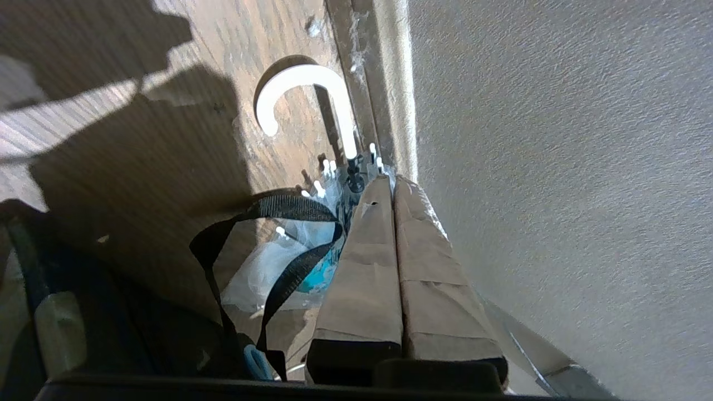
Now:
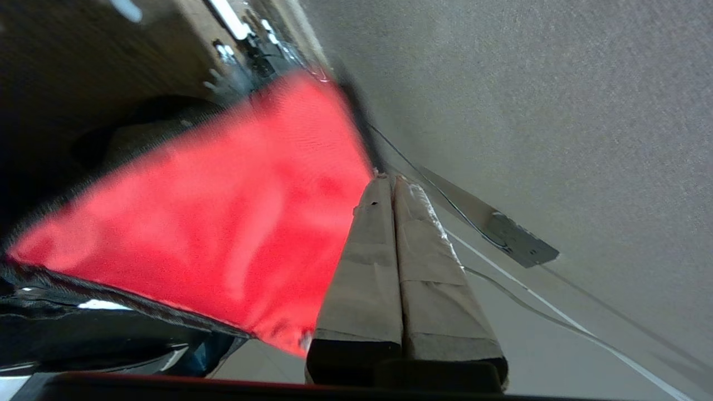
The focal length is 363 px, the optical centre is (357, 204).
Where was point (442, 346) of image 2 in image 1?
on the gripper
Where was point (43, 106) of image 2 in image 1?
[159, 199]
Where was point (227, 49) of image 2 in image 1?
[331, 164]
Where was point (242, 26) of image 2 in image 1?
[352, 147]
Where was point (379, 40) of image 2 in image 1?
[505, 185]
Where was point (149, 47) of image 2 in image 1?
[268, 154]
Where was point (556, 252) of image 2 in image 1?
out of view
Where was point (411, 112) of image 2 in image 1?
[507, 251]
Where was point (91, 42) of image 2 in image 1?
[225, 146]
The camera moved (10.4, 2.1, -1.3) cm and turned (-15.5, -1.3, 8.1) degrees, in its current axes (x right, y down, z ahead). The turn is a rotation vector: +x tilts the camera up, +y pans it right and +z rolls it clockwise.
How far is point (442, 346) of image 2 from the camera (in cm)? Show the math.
Same point in image 1: it moves with the camera, so can't triangulate
Estimated depth ≈ 7.2 cm
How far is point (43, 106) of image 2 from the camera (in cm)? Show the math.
Same point in image 1: (159, 199)
Lens distortion: small
Corrected for the turn = (159, 199) rotated by (15.5, 1.3, -8.1) degrees = (158, 128)
Disparity in x = 158 - 43 = 115 px
Pixels from centre = 158 - 357 = -199 px
Depth = (focal length · move right - pixels from centre · move ahead) / disparity = (363 · 10.4 - (-199) · (-1.3)) / 115 = (3775.2 - 258.7) / 115 = 3516.5 / 115 = 30.6 cm
